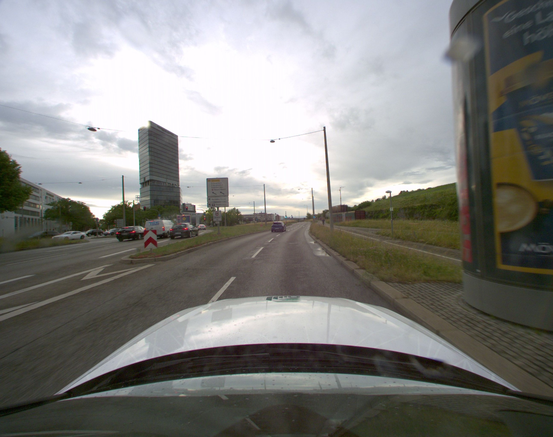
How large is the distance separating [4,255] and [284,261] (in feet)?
60.3

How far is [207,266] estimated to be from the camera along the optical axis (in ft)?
21.7

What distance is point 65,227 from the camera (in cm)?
6971

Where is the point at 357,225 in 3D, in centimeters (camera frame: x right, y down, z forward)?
(1315, 142, 3524)

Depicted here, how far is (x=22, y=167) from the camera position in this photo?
19.6m

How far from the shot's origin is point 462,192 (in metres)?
3.19

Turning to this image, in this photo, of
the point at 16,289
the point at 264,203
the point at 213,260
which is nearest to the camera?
the point at 16,289

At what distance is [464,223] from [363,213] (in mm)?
50034

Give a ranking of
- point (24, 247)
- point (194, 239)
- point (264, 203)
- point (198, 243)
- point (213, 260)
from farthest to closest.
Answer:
point (264, 203) → point (24, 247) → point (194, 239) → point (198, 243) → point (213, 260)

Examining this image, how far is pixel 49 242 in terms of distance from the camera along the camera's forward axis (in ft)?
66.1

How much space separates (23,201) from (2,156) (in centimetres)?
390

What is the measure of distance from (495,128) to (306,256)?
21.0ft

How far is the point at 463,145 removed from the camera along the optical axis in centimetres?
317

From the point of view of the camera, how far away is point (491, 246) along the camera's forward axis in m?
2.81

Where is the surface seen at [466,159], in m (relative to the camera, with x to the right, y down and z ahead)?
(2.79, -0.86, 3.10)

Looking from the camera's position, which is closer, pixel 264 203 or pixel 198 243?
pixel 198 243

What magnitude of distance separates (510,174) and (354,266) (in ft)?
12.5

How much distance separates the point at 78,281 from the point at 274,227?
74.4 ft

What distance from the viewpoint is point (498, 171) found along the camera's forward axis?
2.77m

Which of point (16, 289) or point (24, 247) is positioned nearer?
point (16, 289)

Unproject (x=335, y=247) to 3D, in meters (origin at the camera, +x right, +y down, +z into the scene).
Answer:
(2.43, 1.31, 9.07)

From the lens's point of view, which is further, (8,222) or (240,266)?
(8,222)

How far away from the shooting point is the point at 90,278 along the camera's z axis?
5.44 m
